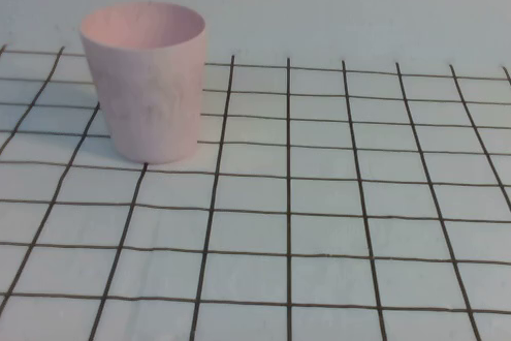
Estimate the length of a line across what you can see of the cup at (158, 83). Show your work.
Actual size ≈ 6.0 cm
Opposite edges: (94, 83), (202, 83)
Size in pixels = 202 - 94 = 108 px
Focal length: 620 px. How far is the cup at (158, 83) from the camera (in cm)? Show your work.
Depth = focal length * actual size / size in pixels = 620 * 6.0 / 108 = 34.4 cm
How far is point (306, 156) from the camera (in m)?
0.393
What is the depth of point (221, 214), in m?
0.349
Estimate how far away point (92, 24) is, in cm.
36.3
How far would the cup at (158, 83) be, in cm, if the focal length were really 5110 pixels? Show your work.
Depth = focal length * actual size / size in pixels = 5110 * 6.0 / 108 = 283.9 cm
